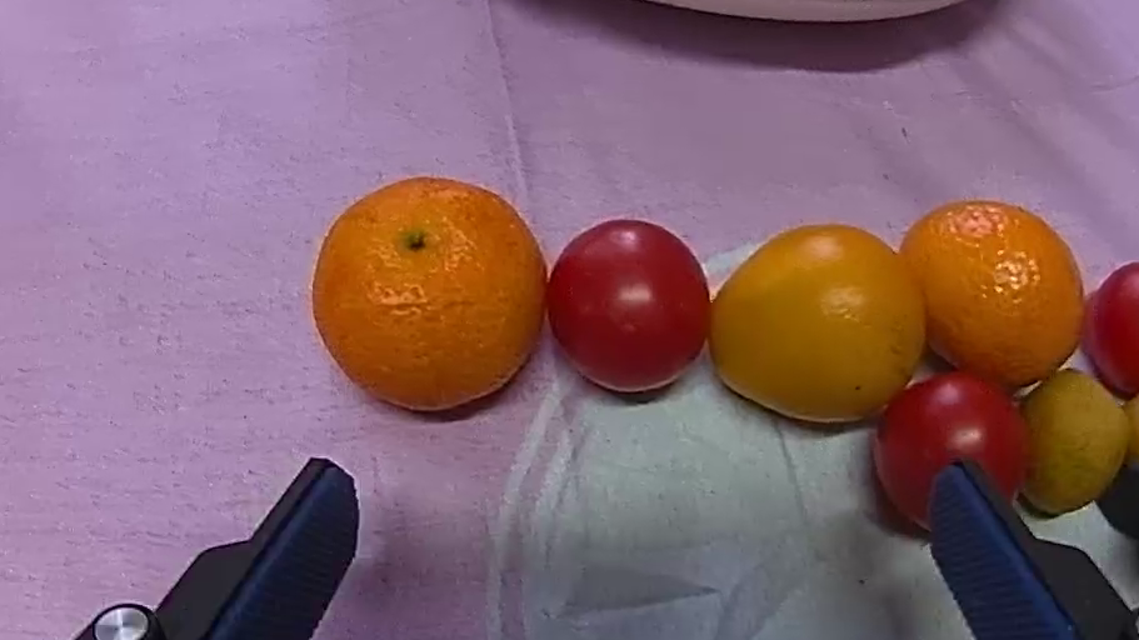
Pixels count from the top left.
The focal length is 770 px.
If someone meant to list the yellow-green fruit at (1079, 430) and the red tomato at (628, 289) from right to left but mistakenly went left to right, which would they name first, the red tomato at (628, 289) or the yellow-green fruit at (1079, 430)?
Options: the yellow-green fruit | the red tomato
the red tomato
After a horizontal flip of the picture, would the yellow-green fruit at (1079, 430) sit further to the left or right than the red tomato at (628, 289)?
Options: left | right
left
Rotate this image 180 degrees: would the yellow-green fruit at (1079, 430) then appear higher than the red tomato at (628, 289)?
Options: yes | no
yes
